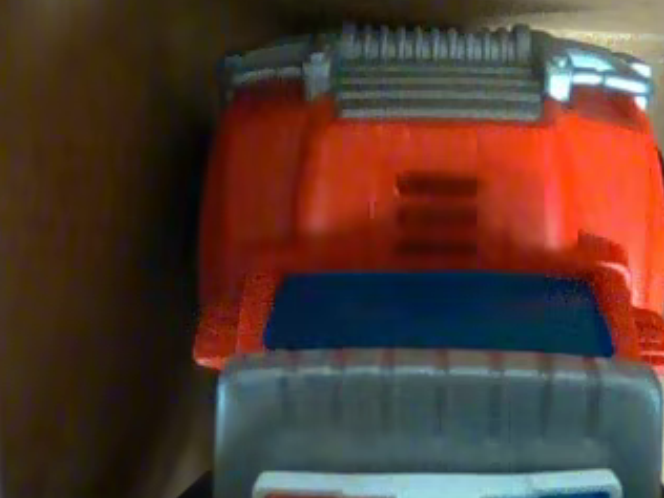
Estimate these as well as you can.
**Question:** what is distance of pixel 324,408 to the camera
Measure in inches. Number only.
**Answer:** 2.6

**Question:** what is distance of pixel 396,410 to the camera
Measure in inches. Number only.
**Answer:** 2.6

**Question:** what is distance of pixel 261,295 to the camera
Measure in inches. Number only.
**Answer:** 2.9

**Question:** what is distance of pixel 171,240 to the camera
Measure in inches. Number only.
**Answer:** 3.7

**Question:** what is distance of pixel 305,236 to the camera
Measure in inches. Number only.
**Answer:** 3.0

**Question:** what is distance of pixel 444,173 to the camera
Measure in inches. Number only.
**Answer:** 3.0

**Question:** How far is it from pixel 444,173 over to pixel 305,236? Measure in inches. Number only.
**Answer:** 0.7

